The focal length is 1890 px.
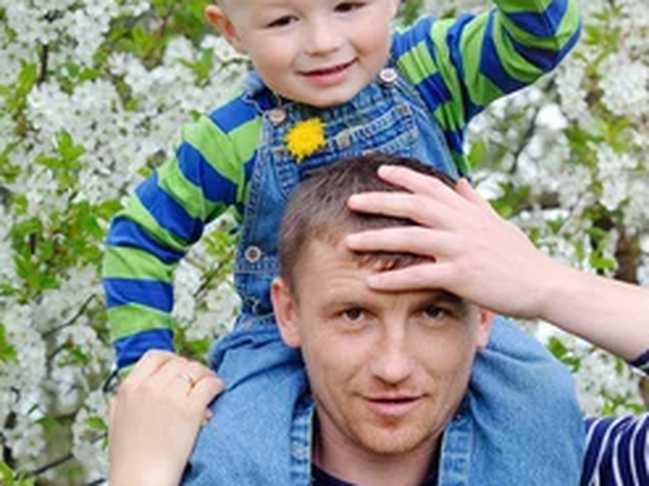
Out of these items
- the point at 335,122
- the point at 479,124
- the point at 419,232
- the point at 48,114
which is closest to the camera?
the point at 419,232

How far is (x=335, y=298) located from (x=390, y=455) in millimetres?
208

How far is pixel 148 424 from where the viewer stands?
90.7 inches

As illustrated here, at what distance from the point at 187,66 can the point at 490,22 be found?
1332 millimetres

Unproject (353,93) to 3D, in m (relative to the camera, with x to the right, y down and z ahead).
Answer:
(0.04, -0.20, 2.59)

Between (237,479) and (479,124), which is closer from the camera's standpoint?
(237,479)

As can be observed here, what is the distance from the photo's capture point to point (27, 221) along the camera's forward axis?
3.67 metres

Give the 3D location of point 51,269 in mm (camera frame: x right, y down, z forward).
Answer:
(-543, 52, 3742)

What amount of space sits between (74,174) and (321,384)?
1512 millimetres

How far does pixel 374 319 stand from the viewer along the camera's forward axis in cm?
224

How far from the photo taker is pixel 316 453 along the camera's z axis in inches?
92.2

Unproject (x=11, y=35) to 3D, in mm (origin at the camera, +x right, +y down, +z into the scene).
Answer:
(-648, -430, 3902)

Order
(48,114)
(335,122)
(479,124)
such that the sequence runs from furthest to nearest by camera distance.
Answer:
(479,124) → (48,114) → (335,122)

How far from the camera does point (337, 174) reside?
92.2 inches

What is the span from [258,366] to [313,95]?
1.32 feet

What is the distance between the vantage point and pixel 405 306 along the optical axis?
222cm

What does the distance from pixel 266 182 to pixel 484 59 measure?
35 cm

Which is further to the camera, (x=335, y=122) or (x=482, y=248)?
(x=335, y=122)

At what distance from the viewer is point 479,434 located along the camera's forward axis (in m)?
2.32

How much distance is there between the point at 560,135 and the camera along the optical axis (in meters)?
4.36

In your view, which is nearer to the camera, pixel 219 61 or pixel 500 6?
pixel 500 6

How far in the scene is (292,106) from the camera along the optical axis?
2.64 meters

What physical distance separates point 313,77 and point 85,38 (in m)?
1.29
